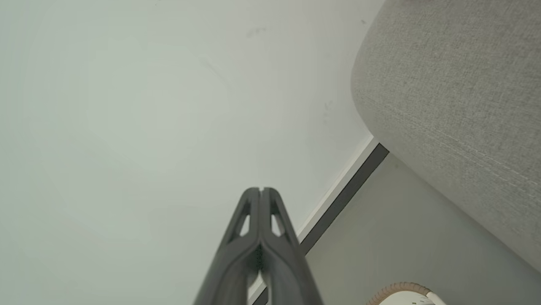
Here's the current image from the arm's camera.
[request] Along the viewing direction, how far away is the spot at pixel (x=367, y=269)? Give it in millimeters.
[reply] It's roughly 667 millimeters from the lens.
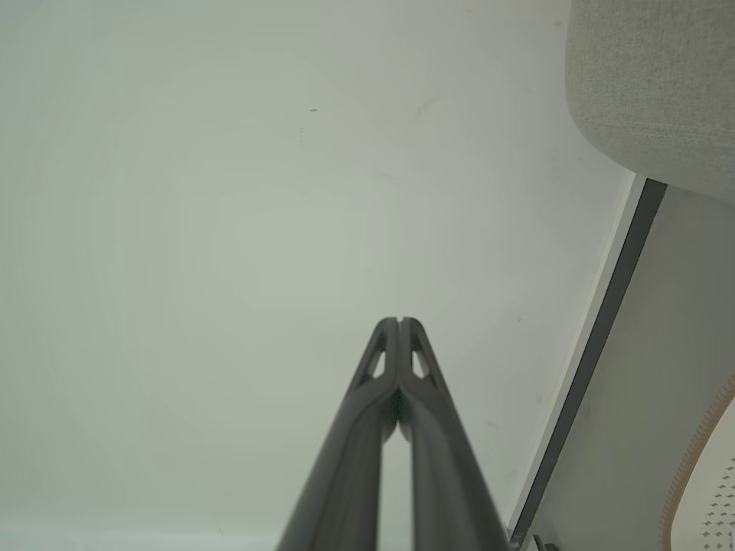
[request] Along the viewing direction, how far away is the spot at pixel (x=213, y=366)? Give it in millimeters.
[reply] It's roughly 768 millimeters from the lens.
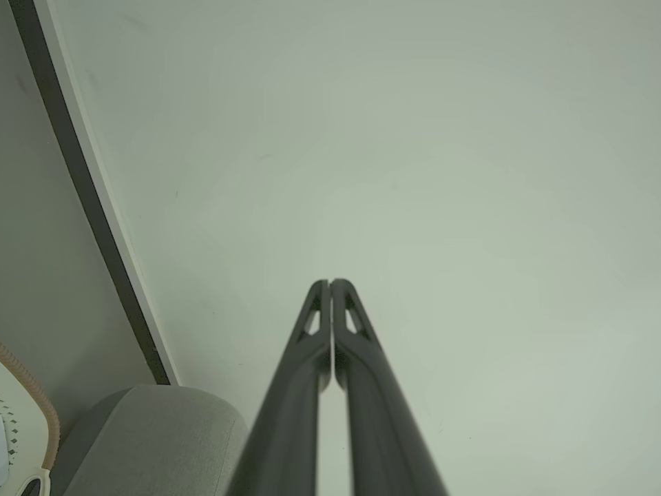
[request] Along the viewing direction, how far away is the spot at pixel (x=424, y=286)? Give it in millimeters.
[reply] It's roughly 765 millimeters from the lens.
